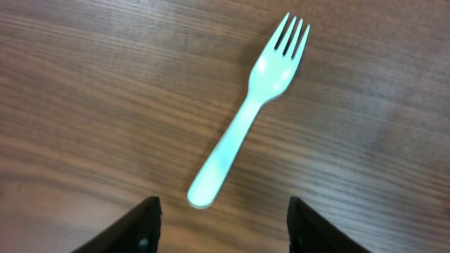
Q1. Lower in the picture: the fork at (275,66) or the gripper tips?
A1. the gripper tips

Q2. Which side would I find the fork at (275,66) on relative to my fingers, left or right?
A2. right

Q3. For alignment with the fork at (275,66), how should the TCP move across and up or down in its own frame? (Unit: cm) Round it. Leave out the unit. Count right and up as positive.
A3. 3, 4

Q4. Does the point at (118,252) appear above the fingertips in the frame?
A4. no

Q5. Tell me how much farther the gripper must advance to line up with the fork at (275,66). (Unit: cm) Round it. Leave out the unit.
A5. 8

